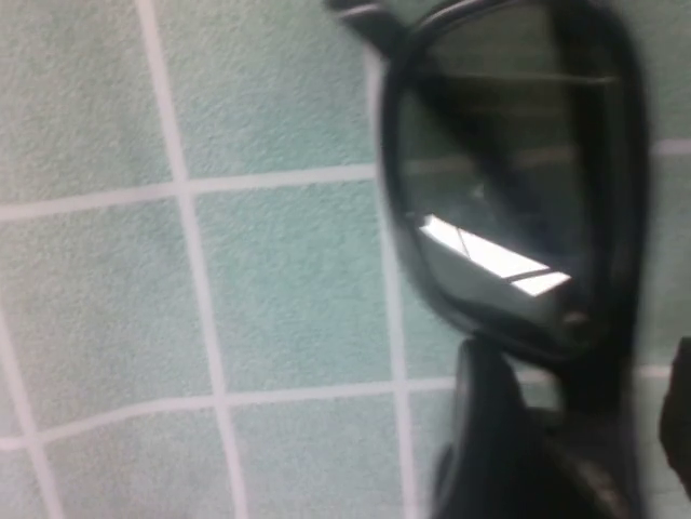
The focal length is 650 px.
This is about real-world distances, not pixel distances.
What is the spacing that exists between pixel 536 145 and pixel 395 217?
0.031m

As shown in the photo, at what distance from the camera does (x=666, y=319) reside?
5.67 inches

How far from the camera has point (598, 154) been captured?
13.2 centimetres

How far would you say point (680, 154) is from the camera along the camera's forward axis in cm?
13.3

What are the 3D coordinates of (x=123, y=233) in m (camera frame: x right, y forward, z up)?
(-0.046, 0.137, 0.008)

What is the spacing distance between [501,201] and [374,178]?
0.087 ft

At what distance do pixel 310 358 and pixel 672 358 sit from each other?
80 mm

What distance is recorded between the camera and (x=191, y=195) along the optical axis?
135 mm

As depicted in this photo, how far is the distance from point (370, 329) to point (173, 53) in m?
0.069

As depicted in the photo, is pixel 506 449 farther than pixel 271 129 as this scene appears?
No

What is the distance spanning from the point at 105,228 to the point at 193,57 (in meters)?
0.039

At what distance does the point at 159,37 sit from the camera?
0.411 ft

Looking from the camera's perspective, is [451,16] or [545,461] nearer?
[545,461]

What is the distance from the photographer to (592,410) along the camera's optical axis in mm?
147

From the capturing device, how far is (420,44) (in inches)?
4.96

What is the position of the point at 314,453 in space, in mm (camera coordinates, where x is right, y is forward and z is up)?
(-7, 154, -42)

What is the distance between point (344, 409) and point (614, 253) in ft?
0.222

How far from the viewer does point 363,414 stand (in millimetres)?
151

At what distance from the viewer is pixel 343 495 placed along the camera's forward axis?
158 millimetres

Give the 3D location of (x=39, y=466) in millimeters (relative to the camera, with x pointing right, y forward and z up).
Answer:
(-70, 153, -45)
